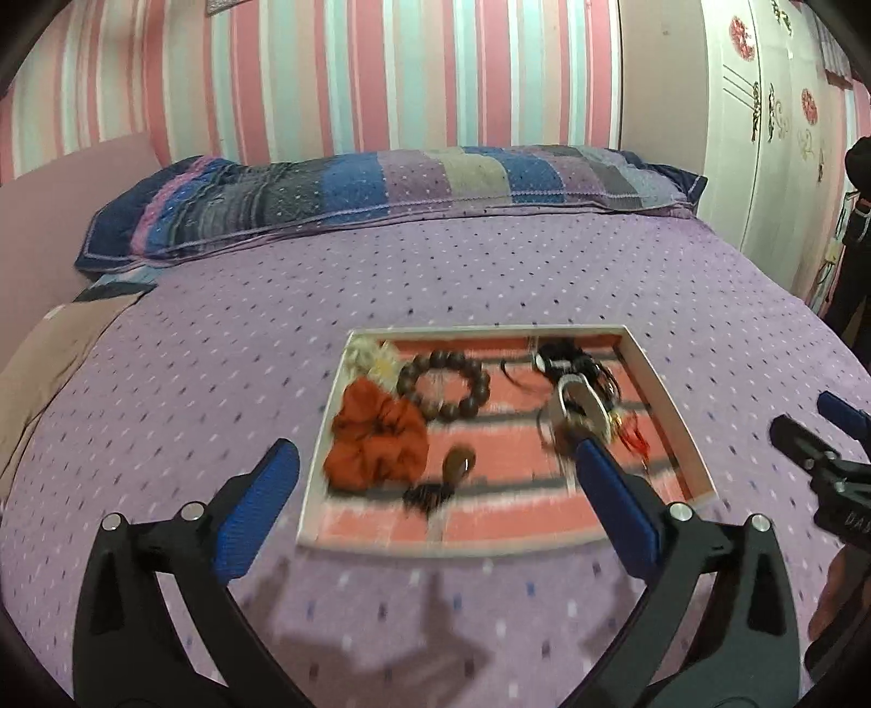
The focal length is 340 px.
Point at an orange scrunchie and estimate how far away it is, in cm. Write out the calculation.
Location: (379, 433)
Opposite edges: (332, 429), (428, 448)
Size in the image = √((428 − 332)² + (448 − 429)²) = 98 px
Physical size ≈ 8.3 cm
Depth = focal length × physical size ÷ size in the image = 340 × 8.3 ÷ 98 = 28.8 cm
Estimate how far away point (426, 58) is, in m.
1.020
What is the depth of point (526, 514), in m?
0.236
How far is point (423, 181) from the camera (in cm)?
79.8
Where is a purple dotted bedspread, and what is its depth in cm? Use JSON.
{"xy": [225, 360], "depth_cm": 40.4}
